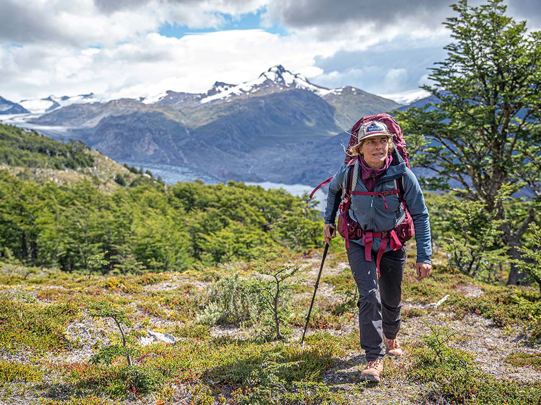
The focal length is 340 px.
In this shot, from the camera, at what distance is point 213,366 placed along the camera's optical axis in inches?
191

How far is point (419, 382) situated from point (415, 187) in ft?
8.34

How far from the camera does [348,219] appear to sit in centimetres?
427

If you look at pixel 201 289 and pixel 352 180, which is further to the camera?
pixel 201 289

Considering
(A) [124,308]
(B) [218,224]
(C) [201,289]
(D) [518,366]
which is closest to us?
(D) [518,366]

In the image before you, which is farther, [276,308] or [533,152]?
[533,152]

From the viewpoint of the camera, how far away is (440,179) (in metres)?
16.2

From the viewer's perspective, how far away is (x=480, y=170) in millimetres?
15965

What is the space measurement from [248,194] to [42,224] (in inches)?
1396

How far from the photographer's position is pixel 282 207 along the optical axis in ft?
188

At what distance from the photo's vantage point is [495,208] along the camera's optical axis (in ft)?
47.2

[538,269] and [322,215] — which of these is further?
[322,215]

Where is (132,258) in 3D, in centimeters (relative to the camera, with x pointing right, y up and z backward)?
(-1049, -427, -2606)

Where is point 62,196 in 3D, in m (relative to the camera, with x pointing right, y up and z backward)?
(-36.53, 1.10, -60.30)

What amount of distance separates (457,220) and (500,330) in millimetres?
6245

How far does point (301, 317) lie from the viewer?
6.93m

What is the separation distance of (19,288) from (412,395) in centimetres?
872

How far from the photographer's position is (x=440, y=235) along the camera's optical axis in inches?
593

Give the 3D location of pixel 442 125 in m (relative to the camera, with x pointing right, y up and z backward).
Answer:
(7.76, 3.48, -15.26)

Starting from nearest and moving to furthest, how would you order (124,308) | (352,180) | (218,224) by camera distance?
(352,180) < (124,308) < (218,224)

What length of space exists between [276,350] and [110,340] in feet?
8.32

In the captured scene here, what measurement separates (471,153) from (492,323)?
35.3 ft

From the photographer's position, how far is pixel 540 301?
695 cm
